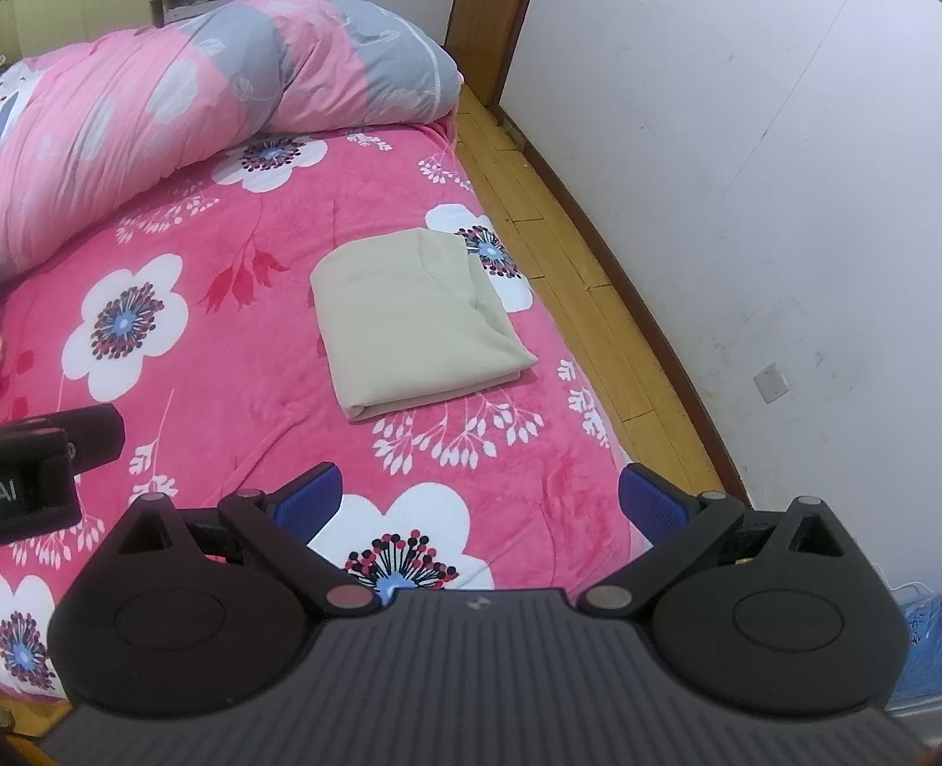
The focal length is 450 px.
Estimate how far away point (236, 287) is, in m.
0.52
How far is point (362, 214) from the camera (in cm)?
61.4
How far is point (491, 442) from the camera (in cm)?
49.0
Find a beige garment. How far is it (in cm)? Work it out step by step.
Location: (413, 323)
Endpoints: (323, 339), (498, 296)
Apparent size = sqrt((498 - 323)**2 + (339 - 296)**2) = 180 px
True size ~ 21.0 cm
Distance = focal length * true size / apparent size = 450 * 21.0 / 180 = 52.5 cm
